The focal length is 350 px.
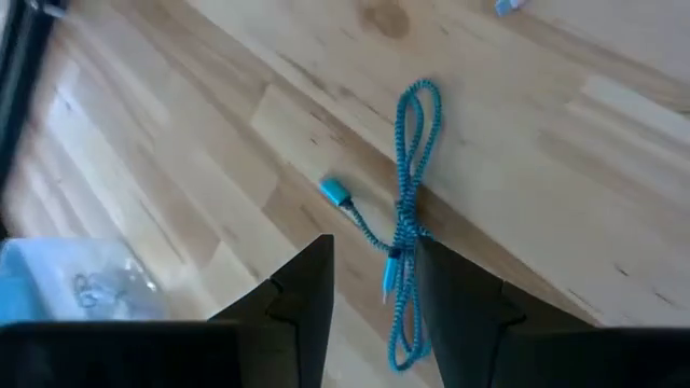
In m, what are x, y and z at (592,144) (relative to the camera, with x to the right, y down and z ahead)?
(0.111, -0.024, 0.157)

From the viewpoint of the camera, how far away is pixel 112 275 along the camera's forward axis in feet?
1.164

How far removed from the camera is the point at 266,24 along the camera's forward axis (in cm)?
25.1

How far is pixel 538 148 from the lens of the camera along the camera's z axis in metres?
0.168

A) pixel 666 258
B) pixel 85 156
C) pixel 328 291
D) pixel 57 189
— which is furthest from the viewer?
pixel 57 189

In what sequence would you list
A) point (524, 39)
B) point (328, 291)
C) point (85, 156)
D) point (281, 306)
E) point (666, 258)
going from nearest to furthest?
point (281, 306) < point (328, 291) < point (666, 258) < point (524, 39) < point (85, 156)

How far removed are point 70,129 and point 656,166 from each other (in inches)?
20.53

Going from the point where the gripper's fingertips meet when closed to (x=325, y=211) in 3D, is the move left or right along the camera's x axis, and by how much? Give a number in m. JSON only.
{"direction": "left", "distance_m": 0.025}

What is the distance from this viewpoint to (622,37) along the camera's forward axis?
151mm

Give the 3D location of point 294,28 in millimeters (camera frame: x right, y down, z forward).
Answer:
(-36, -116, 239)

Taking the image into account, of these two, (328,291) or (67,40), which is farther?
(67,40)

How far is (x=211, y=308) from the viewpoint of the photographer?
28.4 cm

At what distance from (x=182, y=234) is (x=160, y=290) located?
6.3cm

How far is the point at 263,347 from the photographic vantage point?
4.0 centimetres

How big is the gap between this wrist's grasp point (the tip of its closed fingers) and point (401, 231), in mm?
79

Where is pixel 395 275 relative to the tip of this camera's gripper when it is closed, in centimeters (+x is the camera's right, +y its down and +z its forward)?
(1.5, 2.2, 7.5)

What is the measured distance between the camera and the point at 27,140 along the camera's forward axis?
45.7cm

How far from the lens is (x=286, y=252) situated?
245 millimetres

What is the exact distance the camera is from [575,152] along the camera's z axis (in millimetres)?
160

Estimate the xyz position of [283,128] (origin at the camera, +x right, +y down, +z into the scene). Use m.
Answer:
(-0.045, -0.048, 0.245)

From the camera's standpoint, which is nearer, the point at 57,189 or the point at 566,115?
the point at 566,115

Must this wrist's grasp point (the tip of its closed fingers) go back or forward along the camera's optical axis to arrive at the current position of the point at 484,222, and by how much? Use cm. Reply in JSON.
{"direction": "forward", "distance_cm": 7.1}

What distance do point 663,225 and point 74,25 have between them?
21.46 inches

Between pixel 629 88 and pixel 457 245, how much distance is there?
103 millimetres

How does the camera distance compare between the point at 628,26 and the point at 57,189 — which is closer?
the point at 628,26

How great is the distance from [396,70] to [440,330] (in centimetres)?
15.8

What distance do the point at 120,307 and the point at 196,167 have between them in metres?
0.178
